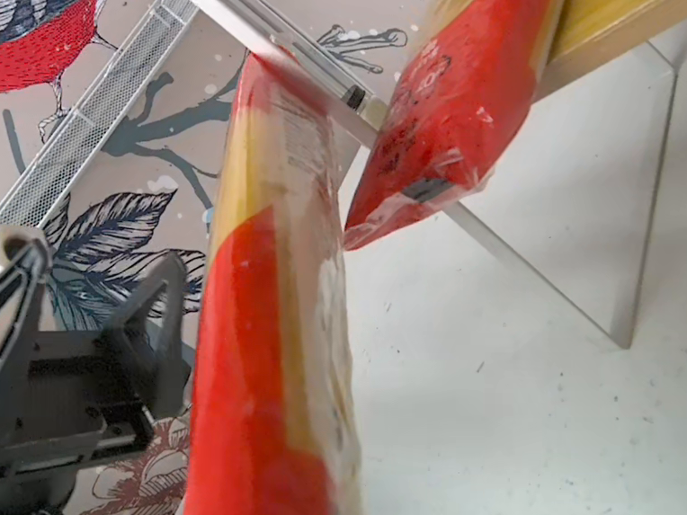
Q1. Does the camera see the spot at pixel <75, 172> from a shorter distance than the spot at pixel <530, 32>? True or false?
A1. false

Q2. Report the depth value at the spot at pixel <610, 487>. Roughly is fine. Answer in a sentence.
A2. The depth at the spot at pixel <610, 487> is 13 inches.

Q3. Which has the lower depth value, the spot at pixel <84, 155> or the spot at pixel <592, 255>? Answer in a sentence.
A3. From the camera's viewpoint, the closer of the spot at pixel <84, 155> and the spot at pixel <592, 255> is the spot at pixel <592, 255>.

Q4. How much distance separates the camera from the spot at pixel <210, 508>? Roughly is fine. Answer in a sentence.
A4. From the lens, the spot at pixel <210, 508> is about 3 inches away.

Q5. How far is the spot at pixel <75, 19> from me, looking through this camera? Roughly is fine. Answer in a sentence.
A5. From the lens, the spot at pixel <75, 19> is about 32 inches away.

